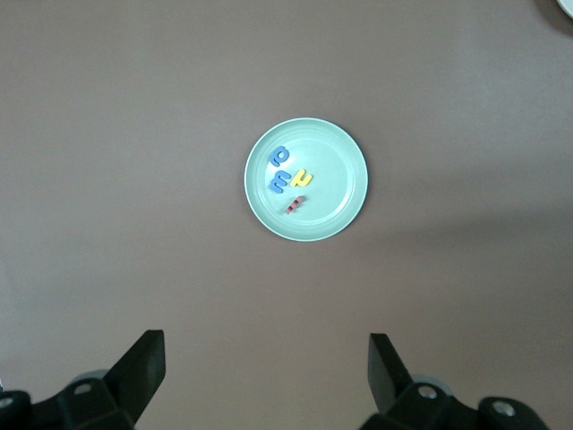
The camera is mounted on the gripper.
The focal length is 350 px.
(1) Side of the pale mint-green plate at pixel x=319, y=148 with respect to the end effector: left or right?
Solution: Right
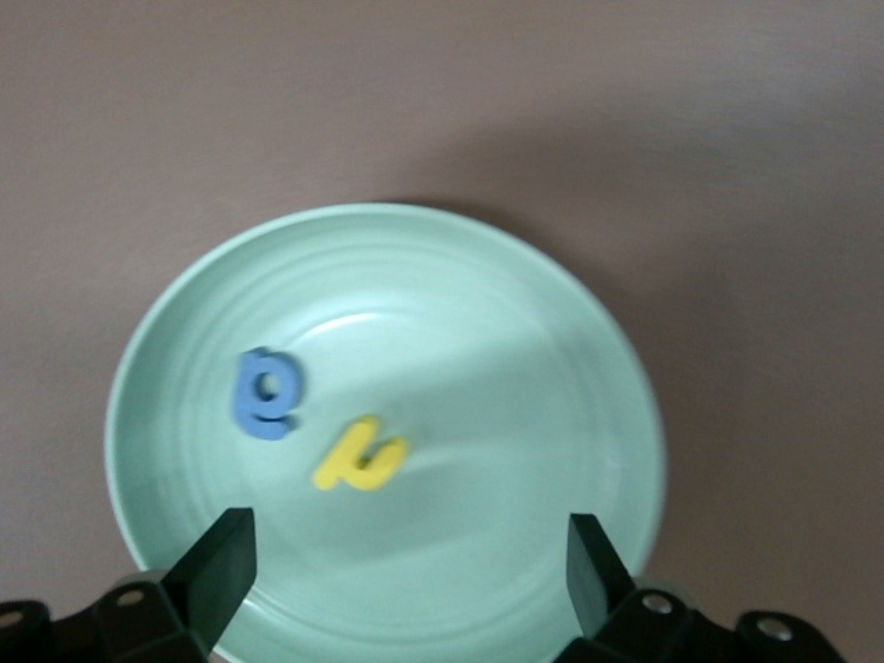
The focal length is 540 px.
(2) Side of the small blue foam letter with respect to the end effector: left or right?
Solution: Left
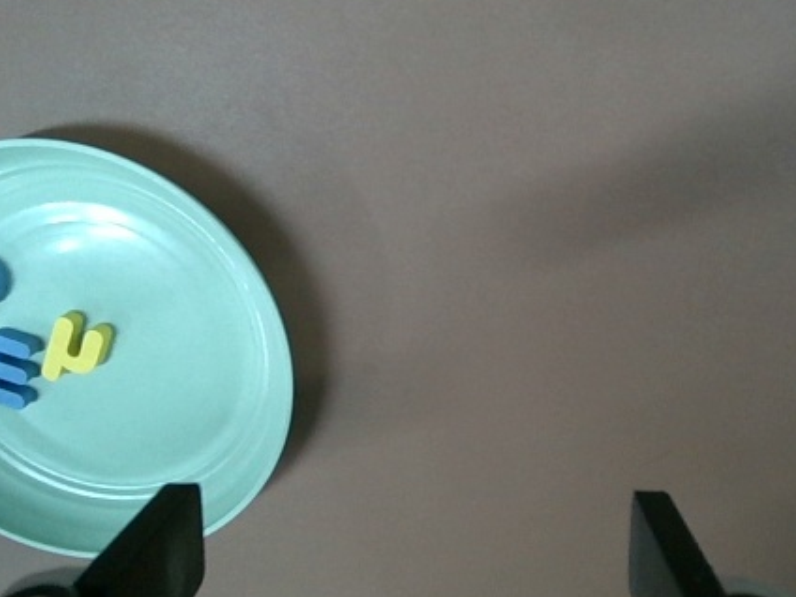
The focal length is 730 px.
(3) Side of the pale mint-green plate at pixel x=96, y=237 with respect to the end effector: left or right?
Solution: Left
